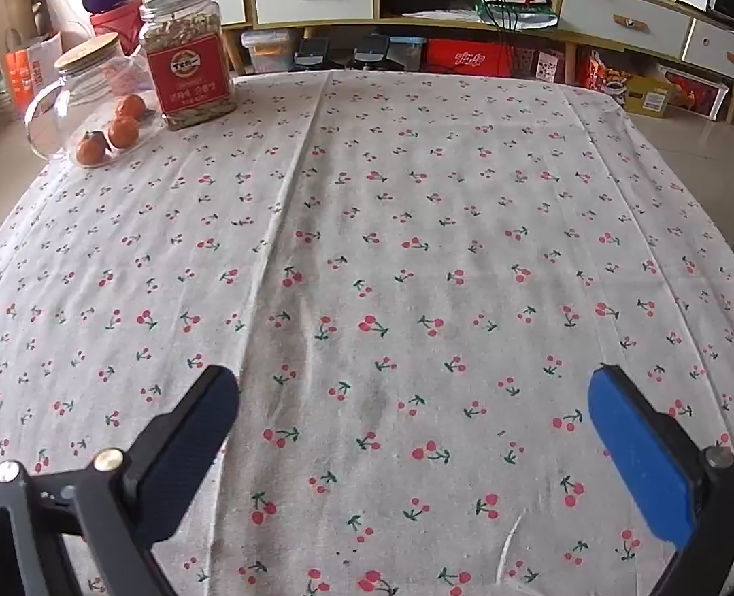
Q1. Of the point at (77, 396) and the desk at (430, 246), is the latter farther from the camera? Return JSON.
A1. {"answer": true}

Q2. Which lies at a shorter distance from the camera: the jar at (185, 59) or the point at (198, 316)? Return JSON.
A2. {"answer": "point at (198, 316)"}

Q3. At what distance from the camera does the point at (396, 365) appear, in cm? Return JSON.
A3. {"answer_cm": 23.9}

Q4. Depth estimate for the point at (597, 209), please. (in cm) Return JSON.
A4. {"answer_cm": 31.3}

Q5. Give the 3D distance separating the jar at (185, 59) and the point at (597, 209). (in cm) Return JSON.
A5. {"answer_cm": 43.0}

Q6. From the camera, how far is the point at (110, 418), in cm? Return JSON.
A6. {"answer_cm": 21.5}

